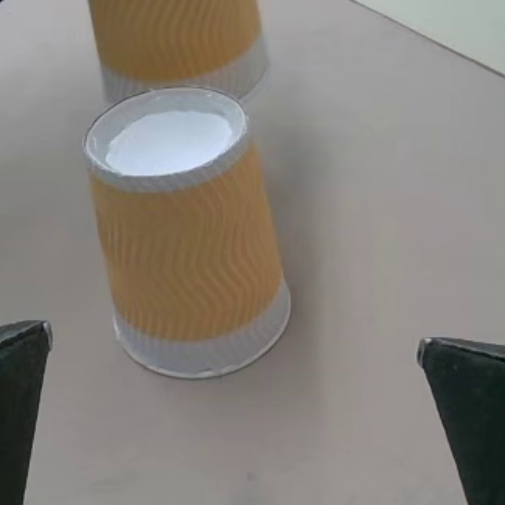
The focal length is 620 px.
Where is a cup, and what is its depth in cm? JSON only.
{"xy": [182, 205], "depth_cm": 18.2}
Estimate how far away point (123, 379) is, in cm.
24.2
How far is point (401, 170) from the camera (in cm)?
30.6
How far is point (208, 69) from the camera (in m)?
0.258
